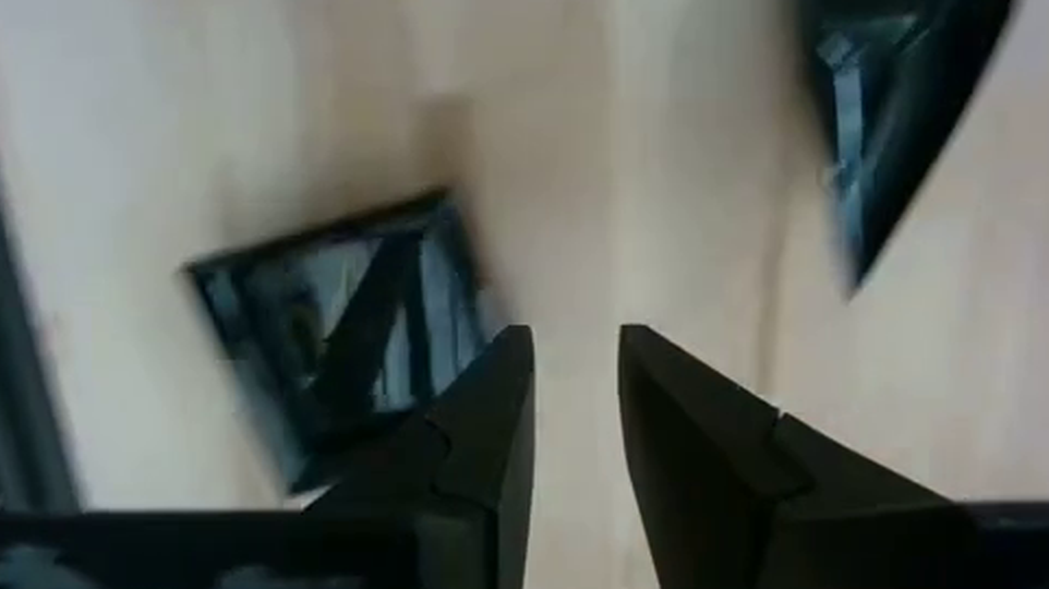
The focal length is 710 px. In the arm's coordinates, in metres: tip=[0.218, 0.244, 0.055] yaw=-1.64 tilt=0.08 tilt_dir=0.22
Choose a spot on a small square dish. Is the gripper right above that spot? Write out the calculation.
Small square dish: at (343, 334)
Going straight down, the gripper lands at: (573, 248)
Gap right in the image ≈ -0.054 m
Gap up in the image ≈ -0.019 m
Image right, in the arm's axes = (cos(yaw), sin(yaw)) = (cos(-1.64), sin(-1.64)) = (-0.069, -0.998)
Image up, in the arm's axes = (-sin(yaw), cos(yaw)) = (0.998, -0.069)
Move = gap right * image right + gap up * image up = -0.054 * (-0.069, -0.998) + (-0.019) * (0.998, -0.069) = (-0.015, 0.055) m
Target = tip + move = (0.218, 0.244) + (-0.015, 0.055) = (0.203, 0.299) m
Length of the move = sqrt((-0.015)^2 + 0.055^2) = 0.057 m
Lined up (within 0.02 m)? 0.057 >= 0.02, so no
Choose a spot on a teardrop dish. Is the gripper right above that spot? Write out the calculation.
Teardrop dish: at (903, 40)
Going straight down, the gripper lands at: (573, 248)
Gap right in the image ≈ 0.067 m
Gap up in the image ≈ 0.048 m
Image right, in the arm's axes = (cos(yaw), sin(yaw)) = (cos(-1.64), sin(-1.64)) = (-0.069, -0.998)
Image up, in the arm's axes = (-sin(yaw), cos(yaw)) = (0.998, -0.069)
Move = gap right * image right + gap up * image up = 0.067 * (-0.069, -0.998) + 0.048 * (0.998, -0.069) = (0.043, -0.070) m
Target = tip + move = (0.218, 0.244) + (0.043, -0.070) = (0.261, 0.174) m
Length of the move = sqrt(0.043^2 + (-0.070)^2) = 0.082 m
Lined up (within 0.02 m)? 0.082 >= 0.02, so no
